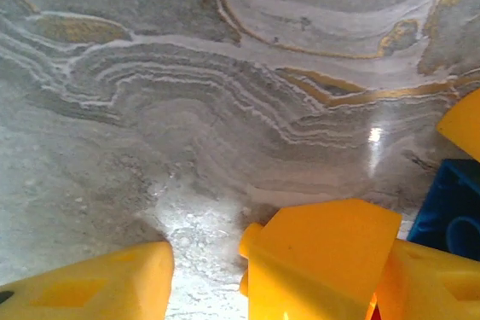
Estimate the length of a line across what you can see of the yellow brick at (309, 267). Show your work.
Actual size ≈ 3.2 cm
Opposite edges: (248, 267), (383, 267)
Size in the image = 383 − 248 = 135 px
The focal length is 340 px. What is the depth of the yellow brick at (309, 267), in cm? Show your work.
Distance from the camera = focal length × actual size ÷ size in the image = 340 × 3.2 ÷ 135 = 8.1 cm
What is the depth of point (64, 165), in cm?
7.4
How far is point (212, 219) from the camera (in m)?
0.089
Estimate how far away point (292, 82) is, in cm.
7.4
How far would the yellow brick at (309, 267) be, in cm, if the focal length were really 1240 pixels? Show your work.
Distance from the camera = focal length × actual size ÷ size in the image = 1240 × 3.2 ÷ 135 = 29.4 cm
